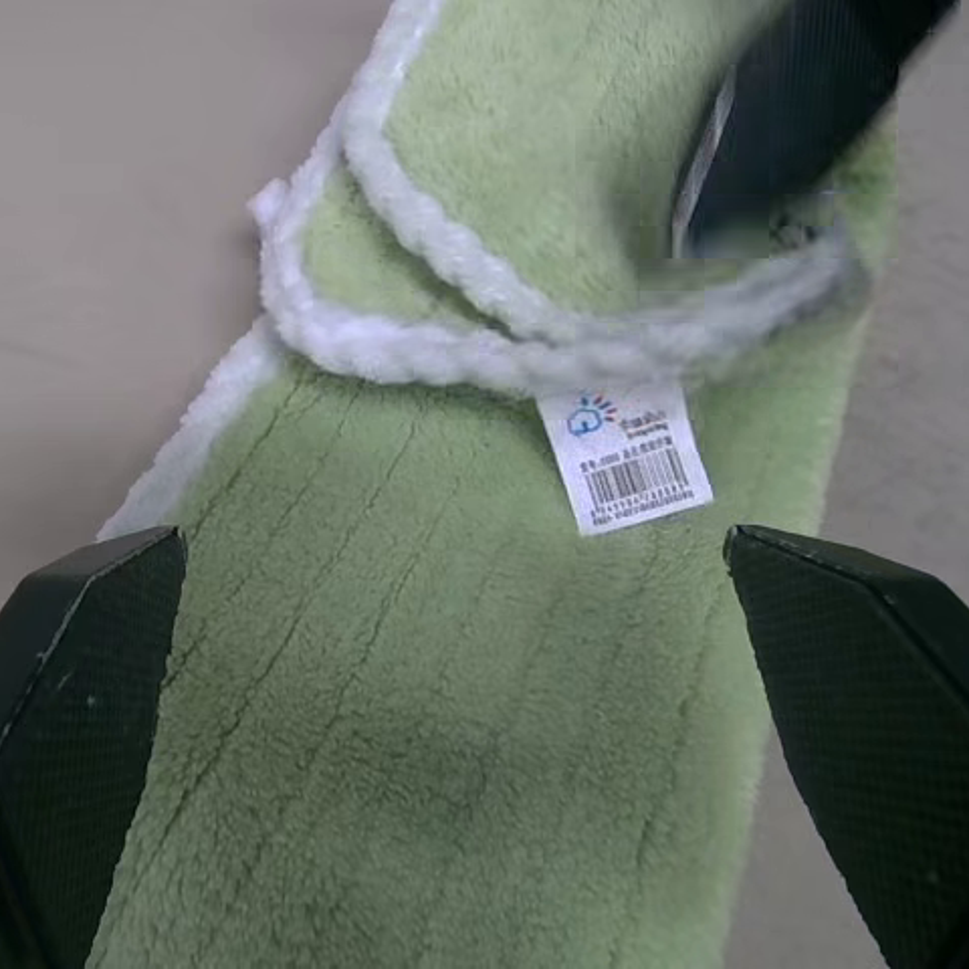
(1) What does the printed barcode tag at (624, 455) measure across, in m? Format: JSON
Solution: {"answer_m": 0.024}
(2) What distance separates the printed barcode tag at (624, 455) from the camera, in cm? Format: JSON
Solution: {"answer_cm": 14.0}
